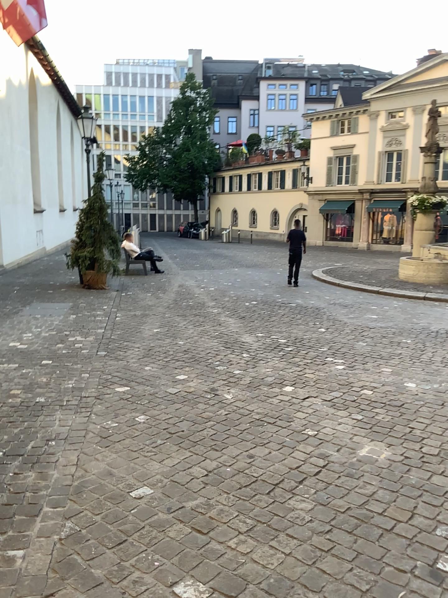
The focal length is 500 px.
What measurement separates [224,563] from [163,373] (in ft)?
8.69

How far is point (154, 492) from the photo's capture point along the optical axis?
7.97 feet

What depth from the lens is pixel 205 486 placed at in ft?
8.22

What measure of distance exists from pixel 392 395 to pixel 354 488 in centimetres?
160

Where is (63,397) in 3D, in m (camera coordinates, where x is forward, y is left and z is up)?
(3.82, 1.23, -0.81)

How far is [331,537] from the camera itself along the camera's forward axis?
6.86 ft

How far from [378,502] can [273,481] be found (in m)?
0.52

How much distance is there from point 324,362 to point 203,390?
4.69 ft

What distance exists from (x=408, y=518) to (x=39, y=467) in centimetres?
188

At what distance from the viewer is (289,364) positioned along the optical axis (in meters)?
4.81

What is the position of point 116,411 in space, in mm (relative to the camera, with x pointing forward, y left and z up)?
(3547, 760, -847)

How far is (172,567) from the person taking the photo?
1887 millimetres

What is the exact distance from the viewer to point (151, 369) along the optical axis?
462cm

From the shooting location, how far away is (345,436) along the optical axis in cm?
313

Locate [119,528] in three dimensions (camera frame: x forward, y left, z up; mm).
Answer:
(2135, 447, -1011)

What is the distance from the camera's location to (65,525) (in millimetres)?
2148

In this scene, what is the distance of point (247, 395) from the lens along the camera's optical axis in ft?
13.0
